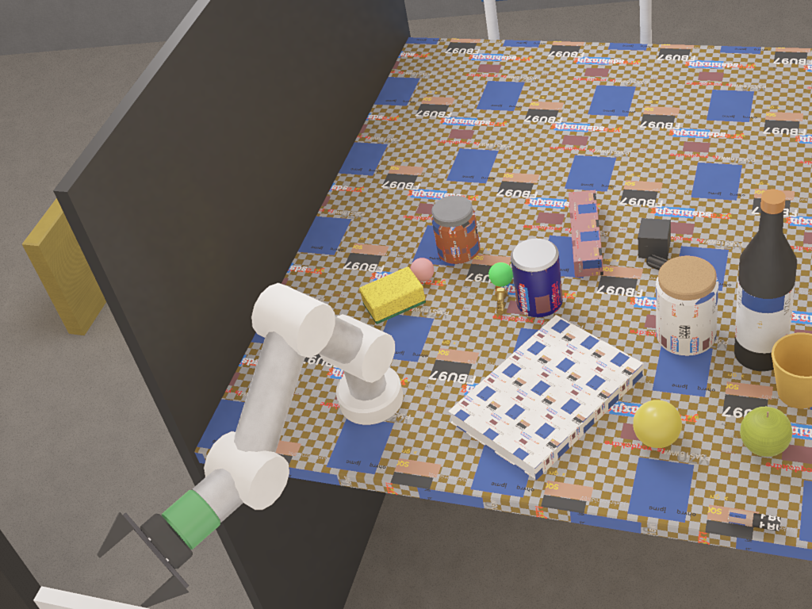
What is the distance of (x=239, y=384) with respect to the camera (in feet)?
6.017

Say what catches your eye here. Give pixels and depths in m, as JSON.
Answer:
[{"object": "jar", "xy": [687, 305], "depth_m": 1.649}, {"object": "cube", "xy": [654, 238], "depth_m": 1.852}]

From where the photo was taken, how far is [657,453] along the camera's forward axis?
5.290 ft

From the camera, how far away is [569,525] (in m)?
2.505

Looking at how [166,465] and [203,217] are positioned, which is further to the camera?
[166,465]

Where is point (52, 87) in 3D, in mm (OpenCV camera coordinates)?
(-1268, -778, 4143)

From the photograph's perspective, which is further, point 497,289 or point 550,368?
point 497,289

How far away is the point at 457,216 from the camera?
6.188 ft

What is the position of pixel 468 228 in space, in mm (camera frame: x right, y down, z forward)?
(102, -125, 1899)

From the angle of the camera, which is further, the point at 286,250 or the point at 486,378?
the point at 286,250

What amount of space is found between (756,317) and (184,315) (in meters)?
0.815

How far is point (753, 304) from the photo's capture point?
1599 millimetres

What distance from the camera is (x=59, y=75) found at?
4195 mm

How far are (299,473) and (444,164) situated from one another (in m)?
0.714

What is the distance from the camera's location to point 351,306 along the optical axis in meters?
1.920

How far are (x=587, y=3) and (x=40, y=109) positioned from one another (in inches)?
76.49

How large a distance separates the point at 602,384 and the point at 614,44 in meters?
0.928

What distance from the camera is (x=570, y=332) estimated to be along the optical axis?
5.785 feet
